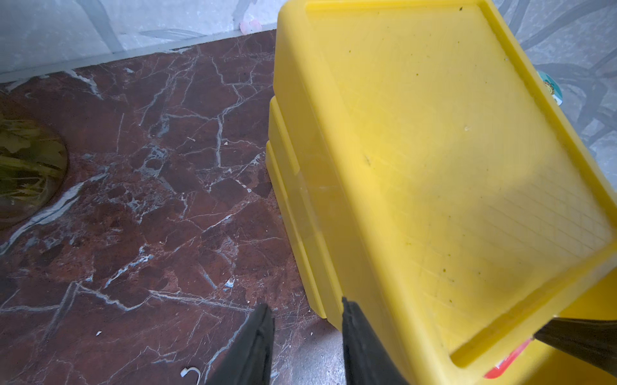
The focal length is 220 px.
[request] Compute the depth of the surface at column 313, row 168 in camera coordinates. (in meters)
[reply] 0.143 m
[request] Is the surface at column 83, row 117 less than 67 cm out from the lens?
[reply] Yes
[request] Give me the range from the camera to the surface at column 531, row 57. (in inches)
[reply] 20.9 in
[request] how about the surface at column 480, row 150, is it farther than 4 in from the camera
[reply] Yes
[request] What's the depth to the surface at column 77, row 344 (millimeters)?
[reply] 233 mm
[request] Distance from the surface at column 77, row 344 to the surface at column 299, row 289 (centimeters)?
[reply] 24.8 cm
